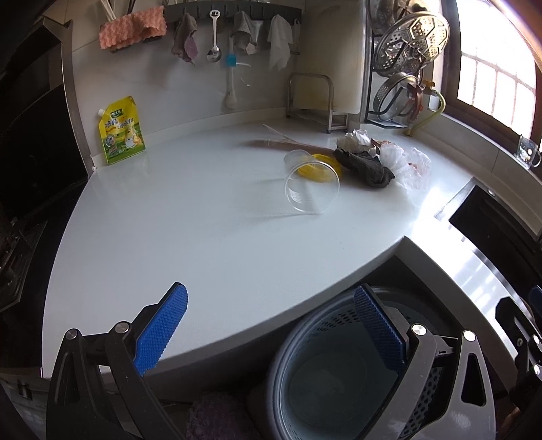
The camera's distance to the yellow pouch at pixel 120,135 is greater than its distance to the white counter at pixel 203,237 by 196 millimetres.
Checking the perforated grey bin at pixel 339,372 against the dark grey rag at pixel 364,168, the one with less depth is the dark grey rag.
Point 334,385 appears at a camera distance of 338 millimetres.
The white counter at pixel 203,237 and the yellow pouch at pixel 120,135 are 480 millimetres apart.
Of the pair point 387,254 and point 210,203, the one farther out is point 210,203.
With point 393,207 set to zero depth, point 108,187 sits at 69 millimetres.
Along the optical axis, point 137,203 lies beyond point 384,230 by 53 millimetres.
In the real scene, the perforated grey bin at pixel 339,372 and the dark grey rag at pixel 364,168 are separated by 417 millimetres, point to point.
